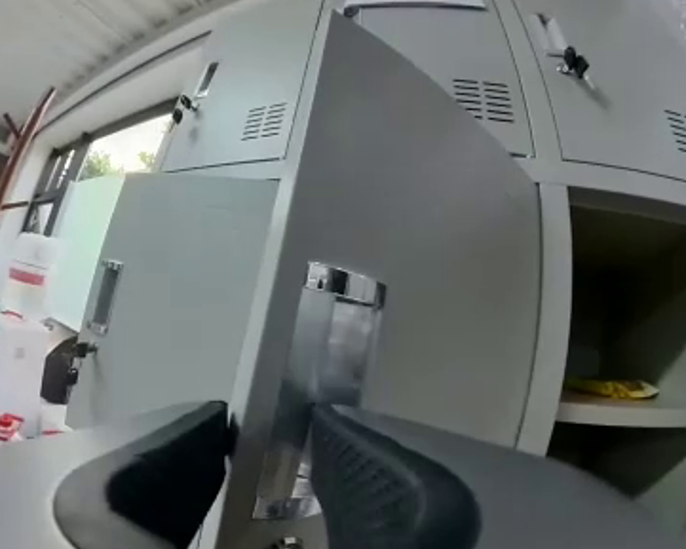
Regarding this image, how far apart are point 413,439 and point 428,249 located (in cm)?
9.6

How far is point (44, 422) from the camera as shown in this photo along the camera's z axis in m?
0.921

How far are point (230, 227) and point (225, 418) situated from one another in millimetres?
289

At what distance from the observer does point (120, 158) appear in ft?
6.070

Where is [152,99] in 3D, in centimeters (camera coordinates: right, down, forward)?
(-144.4, -142.1, 173.0)

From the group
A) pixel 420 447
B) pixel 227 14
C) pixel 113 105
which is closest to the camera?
pixel 420 447

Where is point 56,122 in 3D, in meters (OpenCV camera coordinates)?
(-3.033, -1.706, 1.906)

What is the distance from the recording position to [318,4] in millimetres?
428

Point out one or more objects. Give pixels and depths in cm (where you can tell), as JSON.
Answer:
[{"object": "chrome handle", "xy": [333, 342], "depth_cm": 12.0}, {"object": "door", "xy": [413, 249]}]

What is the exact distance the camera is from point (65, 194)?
198.3cm

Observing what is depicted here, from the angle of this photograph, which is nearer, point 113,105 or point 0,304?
point 0,304

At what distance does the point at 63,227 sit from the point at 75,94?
1322 mm

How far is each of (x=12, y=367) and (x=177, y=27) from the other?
7.308 ft

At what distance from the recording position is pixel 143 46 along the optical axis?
4.377ft

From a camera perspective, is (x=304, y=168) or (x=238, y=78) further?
(x=238, y=78)

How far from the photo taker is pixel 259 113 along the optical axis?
39.3 centimetres

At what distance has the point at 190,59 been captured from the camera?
1.393 m

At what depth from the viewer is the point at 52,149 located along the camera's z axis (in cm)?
227.7
